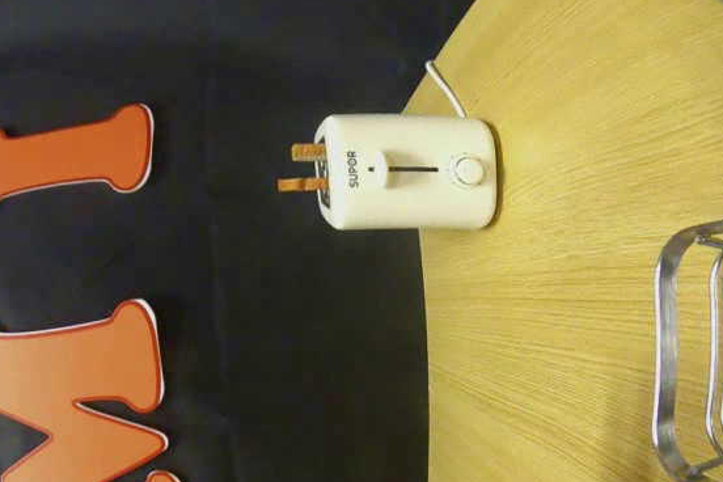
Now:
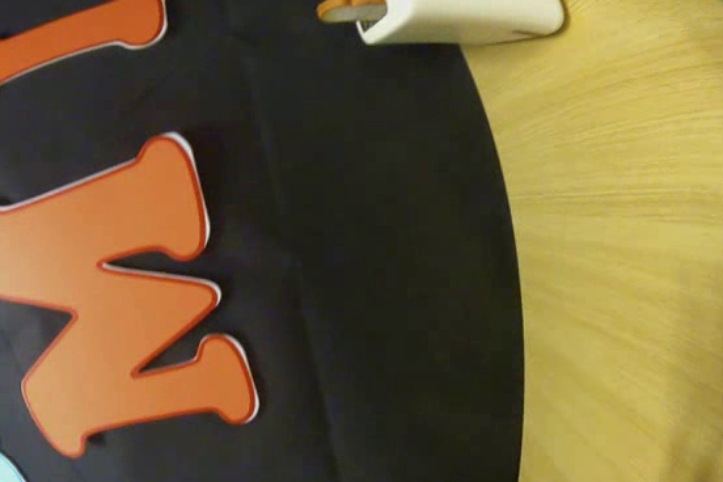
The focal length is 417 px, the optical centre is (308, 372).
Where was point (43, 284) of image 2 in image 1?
[27, 407]
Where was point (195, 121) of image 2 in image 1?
[162, 287]
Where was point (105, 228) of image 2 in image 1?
[80, 374]
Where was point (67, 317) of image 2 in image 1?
[44, 437]
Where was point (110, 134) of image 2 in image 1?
[90, 285]
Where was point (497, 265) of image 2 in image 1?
[404, 428]
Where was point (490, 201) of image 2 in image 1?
[406, 374]
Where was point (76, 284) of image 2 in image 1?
[54, 414]
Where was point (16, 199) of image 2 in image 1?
[9, 327]
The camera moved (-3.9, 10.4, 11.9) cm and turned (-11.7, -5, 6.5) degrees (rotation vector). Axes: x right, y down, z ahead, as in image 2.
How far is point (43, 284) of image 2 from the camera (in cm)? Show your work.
Same point in image 1: (27, 407)
Lens distortion: too large to triangulate
Depth ≈ 40.2 cm
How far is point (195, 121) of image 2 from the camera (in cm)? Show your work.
Same point in image 1: (162, 287)
Lens distortion: too large to triangulate
Depth ≈ 35.8 cm
